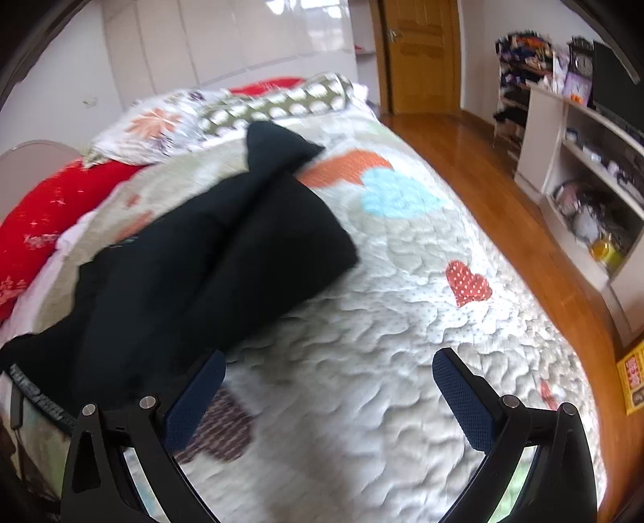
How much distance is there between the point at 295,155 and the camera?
206 millimetres

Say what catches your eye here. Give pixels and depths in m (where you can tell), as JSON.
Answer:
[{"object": "quilt", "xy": [382, 330], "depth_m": 0.154}, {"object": "pants", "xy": [209, 258], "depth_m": 0.165}, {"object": "door", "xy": [419, 56]}, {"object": "green spotted pillow", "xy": [282, 107], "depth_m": 0.501}]

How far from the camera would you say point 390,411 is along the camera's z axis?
119 millimetres

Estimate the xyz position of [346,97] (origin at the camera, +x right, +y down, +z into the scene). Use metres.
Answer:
(0.045, -0.449, 0.502)

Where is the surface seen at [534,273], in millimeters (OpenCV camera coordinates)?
(852, -17, 761)

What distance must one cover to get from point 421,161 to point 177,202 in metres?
0.385

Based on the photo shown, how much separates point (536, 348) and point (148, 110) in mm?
1016

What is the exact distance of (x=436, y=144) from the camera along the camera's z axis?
1.601 meters

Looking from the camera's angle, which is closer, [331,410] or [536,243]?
[331,410]

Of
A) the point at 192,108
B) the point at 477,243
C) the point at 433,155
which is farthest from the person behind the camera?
the point at 433,155

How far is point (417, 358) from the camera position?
0.138 m

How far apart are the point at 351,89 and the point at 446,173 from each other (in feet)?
3.464

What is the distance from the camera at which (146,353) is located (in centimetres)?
13.6

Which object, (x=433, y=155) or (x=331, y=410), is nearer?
(x=331, y=410)

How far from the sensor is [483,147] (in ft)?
5.111

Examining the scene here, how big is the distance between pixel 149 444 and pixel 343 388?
10.8 cm

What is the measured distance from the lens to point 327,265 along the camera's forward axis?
173 millimetres

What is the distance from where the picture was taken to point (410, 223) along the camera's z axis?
0.215m
